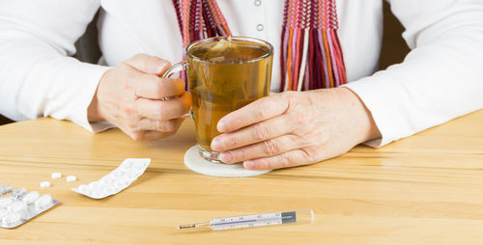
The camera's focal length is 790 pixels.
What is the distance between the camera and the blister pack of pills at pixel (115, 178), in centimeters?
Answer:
It's about 82.0cm away.
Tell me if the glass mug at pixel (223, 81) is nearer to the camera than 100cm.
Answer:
Yes
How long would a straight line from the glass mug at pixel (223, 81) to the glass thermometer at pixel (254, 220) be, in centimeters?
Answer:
About 14.9cm apart.
